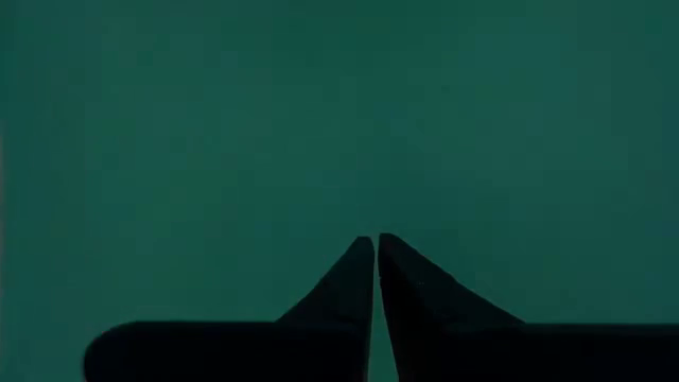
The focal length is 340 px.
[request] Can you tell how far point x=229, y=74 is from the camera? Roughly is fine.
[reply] 155 mm.
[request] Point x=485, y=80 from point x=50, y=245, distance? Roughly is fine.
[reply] 210 mm.
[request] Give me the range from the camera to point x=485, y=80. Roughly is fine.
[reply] 136 mm.
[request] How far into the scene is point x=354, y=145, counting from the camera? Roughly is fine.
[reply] 144 mm.
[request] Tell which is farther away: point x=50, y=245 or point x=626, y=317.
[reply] Point x=50, y=245.
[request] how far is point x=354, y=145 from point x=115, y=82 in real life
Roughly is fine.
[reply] 121 mm.
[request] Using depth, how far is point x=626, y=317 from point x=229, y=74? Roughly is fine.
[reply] 185 mm.
